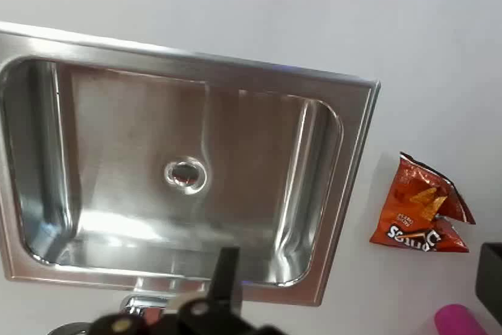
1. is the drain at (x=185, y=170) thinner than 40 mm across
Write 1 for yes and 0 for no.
0
